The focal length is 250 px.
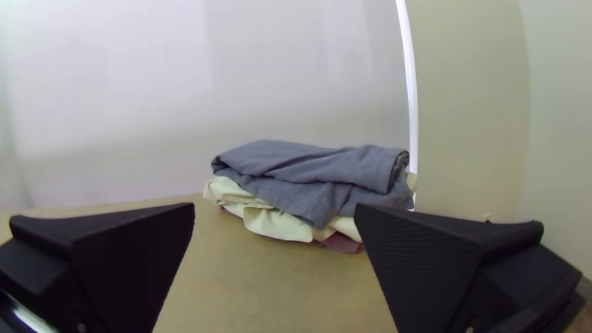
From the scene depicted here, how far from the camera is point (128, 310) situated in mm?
52

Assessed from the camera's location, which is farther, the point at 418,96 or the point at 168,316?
the point at 418,96

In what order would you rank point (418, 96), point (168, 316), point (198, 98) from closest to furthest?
point (168, 316) < point (198, 98) < point (418, 96)

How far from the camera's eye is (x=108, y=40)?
1.510ft

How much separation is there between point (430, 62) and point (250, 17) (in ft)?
1.705

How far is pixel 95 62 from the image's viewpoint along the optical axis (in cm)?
46.7

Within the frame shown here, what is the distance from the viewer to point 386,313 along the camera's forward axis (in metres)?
0.200

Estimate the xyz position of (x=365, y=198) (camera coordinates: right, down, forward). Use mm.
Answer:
(76, 36, 269)

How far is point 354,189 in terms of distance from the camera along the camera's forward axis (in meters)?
0.280

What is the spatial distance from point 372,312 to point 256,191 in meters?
0.218

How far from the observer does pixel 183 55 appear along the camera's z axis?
0.526 metres

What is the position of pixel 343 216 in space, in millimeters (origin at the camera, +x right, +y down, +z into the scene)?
(54, 57, 282)

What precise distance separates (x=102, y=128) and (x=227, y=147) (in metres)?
0.355

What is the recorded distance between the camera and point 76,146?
0.513 metres

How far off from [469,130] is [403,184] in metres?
0.521

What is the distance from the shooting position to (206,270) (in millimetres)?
290

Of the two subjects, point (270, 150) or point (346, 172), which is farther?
point (270, 150)

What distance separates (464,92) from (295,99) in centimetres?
48.2

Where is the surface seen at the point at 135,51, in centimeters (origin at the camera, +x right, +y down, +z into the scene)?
(-39.9, -28.3, 49.1)

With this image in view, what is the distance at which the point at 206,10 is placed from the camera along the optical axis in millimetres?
503

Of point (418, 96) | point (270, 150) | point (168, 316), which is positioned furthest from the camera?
point (418, 96)

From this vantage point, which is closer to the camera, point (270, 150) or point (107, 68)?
point (270, 150)

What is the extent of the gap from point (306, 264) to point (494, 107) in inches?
25.30
